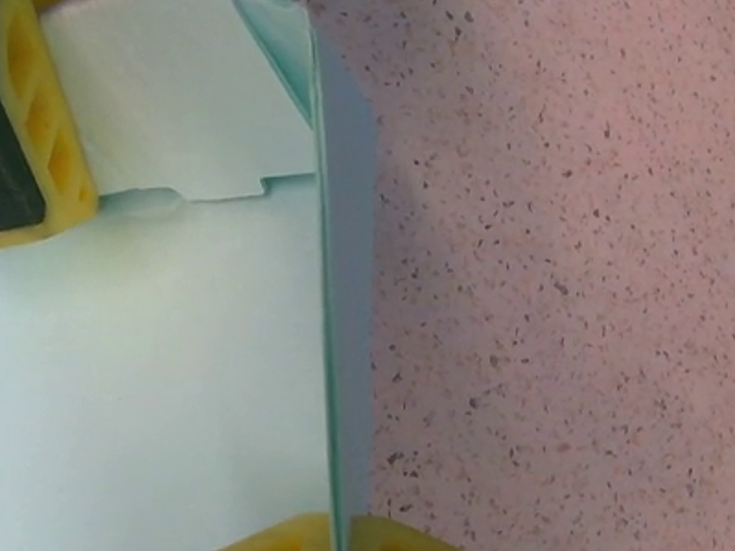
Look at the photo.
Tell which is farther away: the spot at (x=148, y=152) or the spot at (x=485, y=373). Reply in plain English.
Between the spot at (x=148, y=152) and the spot at (x=485, y=373), the more distant from the lens is the spot at (x=485, y=373).
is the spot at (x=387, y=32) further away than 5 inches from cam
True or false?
True.
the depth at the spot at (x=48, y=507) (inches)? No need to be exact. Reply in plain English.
Seen from the camera, the spot at (x=48, y=507) lies at a depth of 6 inches.
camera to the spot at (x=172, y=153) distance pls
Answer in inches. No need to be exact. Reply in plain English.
The spot at (x=172, y=153) appears at a camera distance of 5 inches.
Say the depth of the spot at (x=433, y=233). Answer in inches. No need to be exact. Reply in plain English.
From the lens, the spot at (x=433, y=233) is about 10 inches away.
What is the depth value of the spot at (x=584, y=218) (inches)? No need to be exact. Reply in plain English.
The estimated depth of the spot at (x=584, y=218) from the camera is 11 inches.
